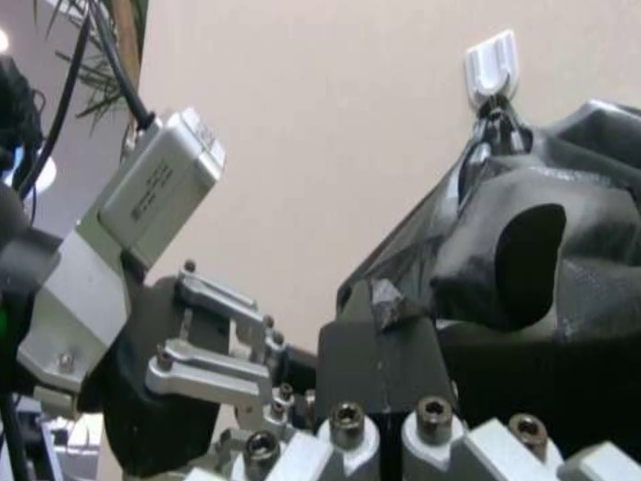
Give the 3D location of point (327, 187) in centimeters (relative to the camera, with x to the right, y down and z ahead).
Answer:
(0.8, -4.3, 47.9)

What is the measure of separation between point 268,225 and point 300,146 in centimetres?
7.8

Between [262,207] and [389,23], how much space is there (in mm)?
213

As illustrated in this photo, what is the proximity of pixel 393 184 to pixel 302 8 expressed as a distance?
0.848 ft

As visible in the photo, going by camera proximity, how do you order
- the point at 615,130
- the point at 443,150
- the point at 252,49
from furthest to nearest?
the point at 252,49
the point at 443,150
the point at 615,130

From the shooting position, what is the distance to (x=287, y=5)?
602 mm

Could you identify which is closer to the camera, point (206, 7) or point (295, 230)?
point (295, 230)

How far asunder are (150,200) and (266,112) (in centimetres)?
36.8

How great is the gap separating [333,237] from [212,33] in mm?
386

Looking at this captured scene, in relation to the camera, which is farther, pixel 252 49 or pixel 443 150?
pixel 252 49

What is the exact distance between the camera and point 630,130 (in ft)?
0.930

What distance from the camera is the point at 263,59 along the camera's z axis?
605 millimetres

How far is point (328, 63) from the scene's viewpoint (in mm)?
527

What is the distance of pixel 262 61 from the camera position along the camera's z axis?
606 millimetres

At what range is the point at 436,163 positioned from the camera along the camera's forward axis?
16.05 inches

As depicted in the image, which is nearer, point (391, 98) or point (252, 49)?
point (391, 98)

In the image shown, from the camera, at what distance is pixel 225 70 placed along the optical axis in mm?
657

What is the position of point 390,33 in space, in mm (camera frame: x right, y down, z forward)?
(76, -168, 479)

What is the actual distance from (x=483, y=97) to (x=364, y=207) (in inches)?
5.30

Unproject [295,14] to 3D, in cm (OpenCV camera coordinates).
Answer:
(-3.3, -22.2, 58.7)

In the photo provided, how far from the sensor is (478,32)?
41.6 centimetres

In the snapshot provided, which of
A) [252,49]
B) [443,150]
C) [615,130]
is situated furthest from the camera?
[252,49]

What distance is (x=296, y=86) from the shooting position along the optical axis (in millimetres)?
550
